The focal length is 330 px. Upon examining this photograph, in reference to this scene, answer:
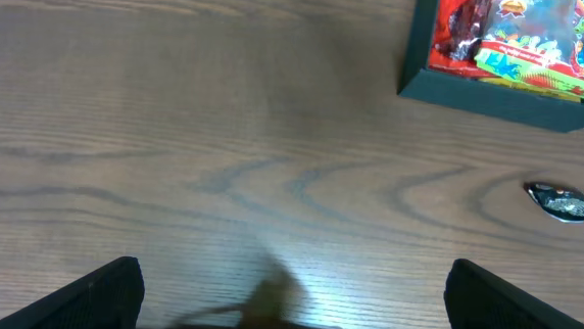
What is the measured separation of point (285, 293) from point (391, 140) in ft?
0.707

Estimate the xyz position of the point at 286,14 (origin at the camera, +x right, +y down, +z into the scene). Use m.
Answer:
(-0.007, -0.190, 0.417)

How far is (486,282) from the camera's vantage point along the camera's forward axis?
7.7 cm

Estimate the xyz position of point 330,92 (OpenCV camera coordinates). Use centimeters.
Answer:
(4.7, -8.8, 40.3)

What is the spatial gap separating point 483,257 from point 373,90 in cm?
23.1

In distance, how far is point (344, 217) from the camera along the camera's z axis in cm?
38.4

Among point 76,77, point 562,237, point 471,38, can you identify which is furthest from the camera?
point 76,77

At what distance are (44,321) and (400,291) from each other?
0.373 meters

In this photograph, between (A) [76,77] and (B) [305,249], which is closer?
(B) [305,249]

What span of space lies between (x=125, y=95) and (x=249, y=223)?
221 mm

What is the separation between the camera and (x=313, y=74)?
1.334 ft

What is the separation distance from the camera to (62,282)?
38.0 cm

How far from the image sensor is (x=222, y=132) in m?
0.399

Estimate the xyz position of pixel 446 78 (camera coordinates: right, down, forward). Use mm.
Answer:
(152, -85, 324)

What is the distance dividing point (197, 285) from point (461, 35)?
400mm

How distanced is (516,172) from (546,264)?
0.353ft

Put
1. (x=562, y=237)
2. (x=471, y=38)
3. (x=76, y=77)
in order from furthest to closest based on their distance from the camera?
(x=76, y=77), (x=562, y=237), (x=471, y=38)

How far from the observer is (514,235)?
0.379 m

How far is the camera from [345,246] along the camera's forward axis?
38.0cm

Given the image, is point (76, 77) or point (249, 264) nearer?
point (249, 264)

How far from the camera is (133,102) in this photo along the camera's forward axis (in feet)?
1.330

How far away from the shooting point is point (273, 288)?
1.233 feet

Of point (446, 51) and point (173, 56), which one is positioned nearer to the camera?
point (446, 51)
